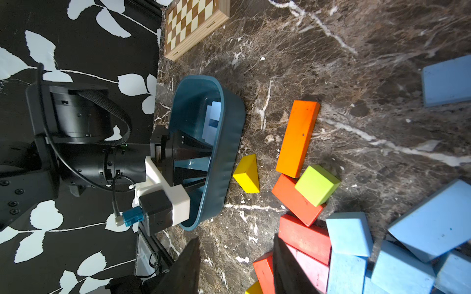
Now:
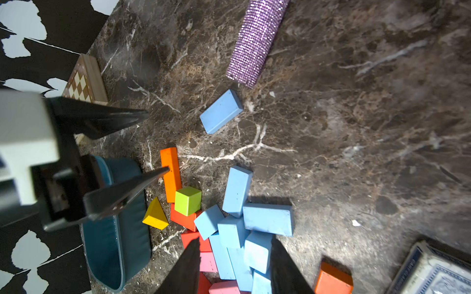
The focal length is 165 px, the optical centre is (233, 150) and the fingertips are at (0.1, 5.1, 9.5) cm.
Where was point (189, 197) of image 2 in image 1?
[332, 185]
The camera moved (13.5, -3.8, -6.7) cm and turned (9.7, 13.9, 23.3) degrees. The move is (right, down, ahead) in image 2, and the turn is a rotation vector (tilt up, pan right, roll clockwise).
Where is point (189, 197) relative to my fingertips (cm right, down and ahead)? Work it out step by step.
Same point in image 1: (332, 185)
Lens distortion: small
Corrected for the turn = (332, 185) rotated by (-9.7, -13.9, -23.3) degrees = (297, 177)
Shift in x = 297 - 189 = 108 px
Pixels from centre = 297 - 233 = 64 px
Depth = (focal length * move right - pixels from centre * move ahead) / shift = (165 * 13.5 - 64 * (-6.7)) / 108 = (2227.5 - (-428.8)) / 108 = 2656.3 / 108 = 24.6 cm
Right of the camera: about -6.6 cm
Down from the camera: about 6.4 cm
Offset = (right, down, depth) - fingertips = (-6.6, 6.4, 24.6) - (0.1, 5.1, 9.5) = (-6.7, 1.3, 15.1) cm
Is that point where the fingertips would close? no
